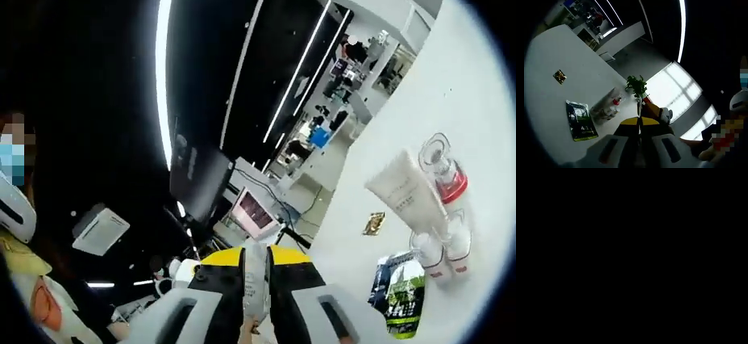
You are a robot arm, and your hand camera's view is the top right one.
- What's the camera's distance to the point at 635,48 in feet? No need to be exact. Return JSON.
- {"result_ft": 11}
- Estimate depth: the potted plant near 636,85. (Unit: feet) No need to be exact. Return JSON.
- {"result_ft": 4}
- Seen from the camera, which is farther off, the point at 667,58 or the point at 602,126? Return JSON.
- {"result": "point at 667,58"}
- Depth estimate for the point at 692,95, please. (Unit: feet) No need to be exact. Return JSON.
- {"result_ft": 7}
- With the point at 673,127 as zero, what's the depth of the point at 639,73 in feet? No need to be exact. Return JSON.
- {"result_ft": 3}
- Tell me the distance from the viewpoint to the point at 623,54. (Unit: feet) No need to be exact. Return JSON.
- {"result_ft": 12}
